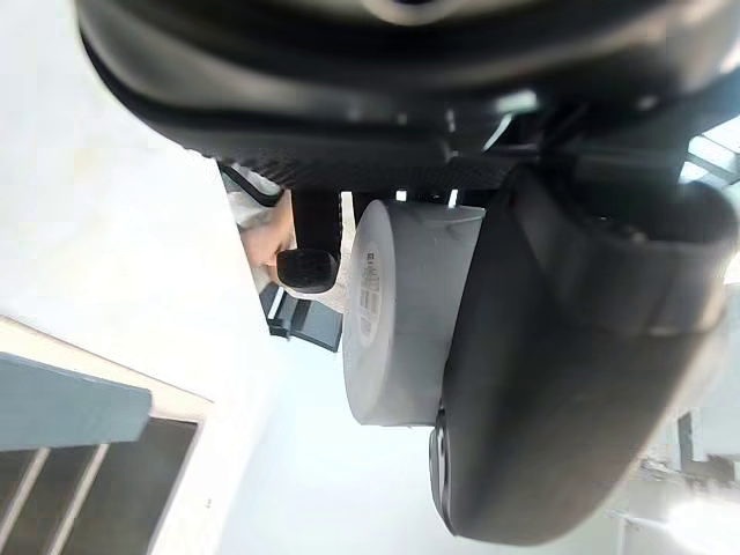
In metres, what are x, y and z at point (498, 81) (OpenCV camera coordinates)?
(0.014, -0.027, 0.043)

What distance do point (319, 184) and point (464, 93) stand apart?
0.129 feet

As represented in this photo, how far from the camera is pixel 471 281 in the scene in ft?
0.21

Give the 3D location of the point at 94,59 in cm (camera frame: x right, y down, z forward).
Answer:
(-4.1, -3.3, 4.7)

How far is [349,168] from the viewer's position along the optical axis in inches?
2.53

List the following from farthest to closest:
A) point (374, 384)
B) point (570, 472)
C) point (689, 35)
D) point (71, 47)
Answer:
1. point (71, 47)
2. point (374, 384)
3. point (570, 472)
4. point (689, 35)

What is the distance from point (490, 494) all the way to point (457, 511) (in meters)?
0.01

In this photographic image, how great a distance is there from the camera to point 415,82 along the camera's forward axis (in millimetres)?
44

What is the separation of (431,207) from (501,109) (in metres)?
0.05

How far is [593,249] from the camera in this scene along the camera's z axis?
4.4 cm

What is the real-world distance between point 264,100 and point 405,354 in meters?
0.06

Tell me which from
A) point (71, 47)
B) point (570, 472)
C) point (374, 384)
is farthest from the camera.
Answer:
point (71, 47)

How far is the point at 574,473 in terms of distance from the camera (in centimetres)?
6.2

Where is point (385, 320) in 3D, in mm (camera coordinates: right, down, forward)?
(0, 6, 84)

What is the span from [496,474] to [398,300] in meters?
0.04

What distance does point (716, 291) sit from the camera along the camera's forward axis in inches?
1.75

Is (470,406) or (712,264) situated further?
(470,406)

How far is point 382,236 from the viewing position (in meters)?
0.09

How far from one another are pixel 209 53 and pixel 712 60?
2.39 inches

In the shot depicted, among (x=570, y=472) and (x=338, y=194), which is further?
(x=338, y=194)

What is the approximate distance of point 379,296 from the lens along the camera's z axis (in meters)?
0.09

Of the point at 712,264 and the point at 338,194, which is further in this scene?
the point at 338,194

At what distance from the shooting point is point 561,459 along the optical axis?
0.201 ft
